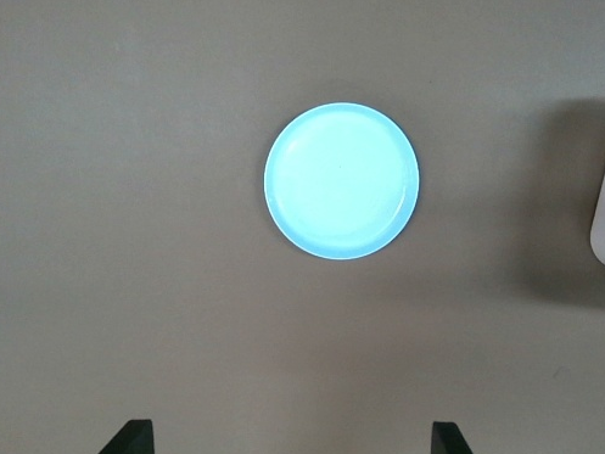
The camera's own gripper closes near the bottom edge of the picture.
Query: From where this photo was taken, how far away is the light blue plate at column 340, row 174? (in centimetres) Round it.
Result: 57 centimetres
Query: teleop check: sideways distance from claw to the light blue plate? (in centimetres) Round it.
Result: right 3 centimetres
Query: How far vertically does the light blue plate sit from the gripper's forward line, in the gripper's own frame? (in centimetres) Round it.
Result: up 14 centimetres
